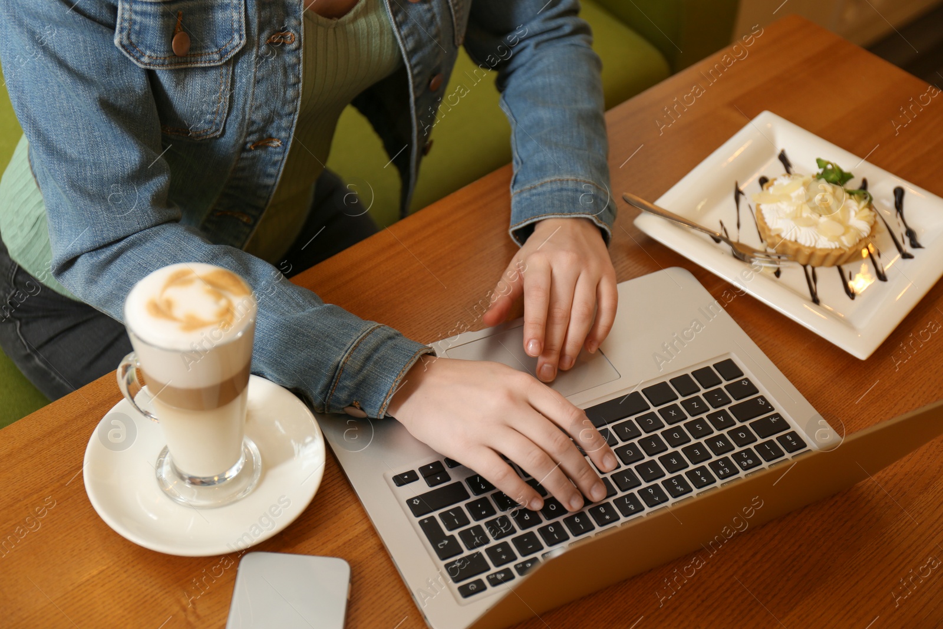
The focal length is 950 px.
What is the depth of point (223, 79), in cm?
71.1
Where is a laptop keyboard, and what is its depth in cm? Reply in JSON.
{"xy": [646, 474], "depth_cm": 63.3}
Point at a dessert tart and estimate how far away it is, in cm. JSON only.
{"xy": [815, 217], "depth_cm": 79.2}
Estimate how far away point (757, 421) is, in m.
0.667
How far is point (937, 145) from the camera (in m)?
0.885
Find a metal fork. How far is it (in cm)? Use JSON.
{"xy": [734, 245], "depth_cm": 79.1}
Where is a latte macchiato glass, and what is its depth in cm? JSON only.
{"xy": [195, 377], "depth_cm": 52.1}
